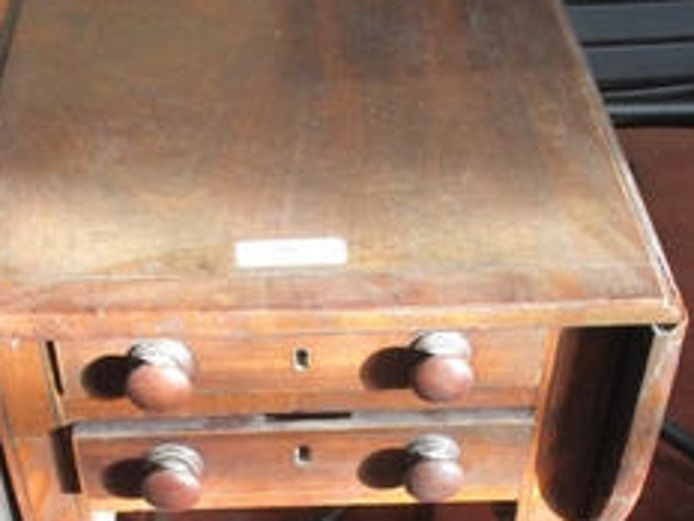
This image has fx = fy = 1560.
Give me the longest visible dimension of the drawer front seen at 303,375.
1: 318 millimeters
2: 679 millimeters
1

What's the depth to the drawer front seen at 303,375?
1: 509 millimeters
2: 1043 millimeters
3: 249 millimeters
2

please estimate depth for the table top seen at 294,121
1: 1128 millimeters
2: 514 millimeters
1

